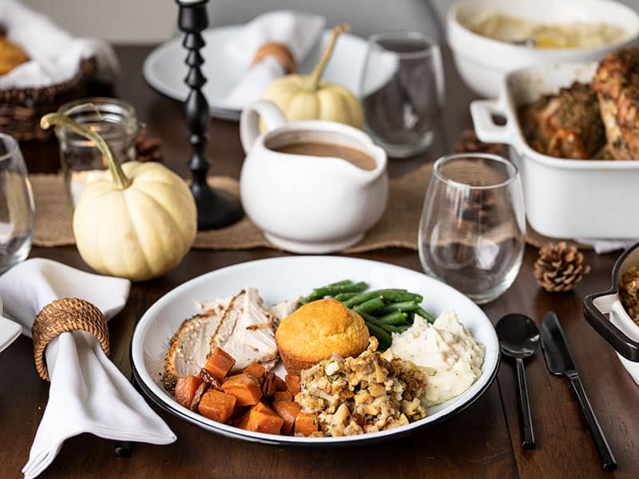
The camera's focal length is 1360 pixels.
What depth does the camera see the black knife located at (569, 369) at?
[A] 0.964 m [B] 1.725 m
A
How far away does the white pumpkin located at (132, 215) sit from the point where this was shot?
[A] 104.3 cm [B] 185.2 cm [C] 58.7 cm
A
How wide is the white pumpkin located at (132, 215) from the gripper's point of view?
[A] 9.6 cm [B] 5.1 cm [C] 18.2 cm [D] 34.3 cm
A
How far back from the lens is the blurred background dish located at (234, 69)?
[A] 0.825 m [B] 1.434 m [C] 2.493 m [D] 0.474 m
B
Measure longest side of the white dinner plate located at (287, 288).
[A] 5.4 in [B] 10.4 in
B
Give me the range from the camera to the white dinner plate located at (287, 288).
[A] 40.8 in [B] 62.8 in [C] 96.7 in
A
